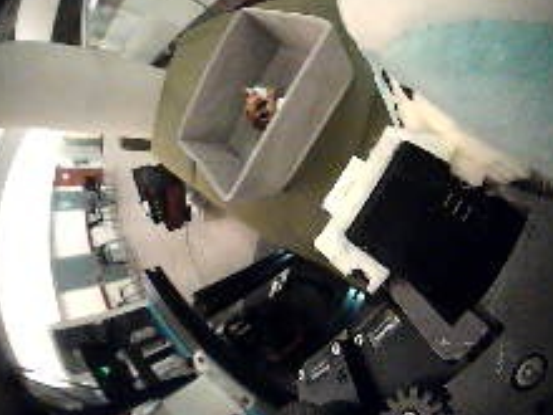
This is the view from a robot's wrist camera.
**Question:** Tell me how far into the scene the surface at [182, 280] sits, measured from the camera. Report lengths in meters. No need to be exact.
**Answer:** 2.03 meters.

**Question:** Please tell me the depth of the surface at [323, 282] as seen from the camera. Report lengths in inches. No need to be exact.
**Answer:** 22 inches.

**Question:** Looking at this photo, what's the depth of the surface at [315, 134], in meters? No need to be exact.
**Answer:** 0.38 meters.

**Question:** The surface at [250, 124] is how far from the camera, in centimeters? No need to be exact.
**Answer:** 48 centimeters.

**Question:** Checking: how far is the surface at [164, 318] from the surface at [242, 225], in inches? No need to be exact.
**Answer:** 36 inches.

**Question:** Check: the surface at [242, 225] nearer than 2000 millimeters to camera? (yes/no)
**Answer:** Yes.

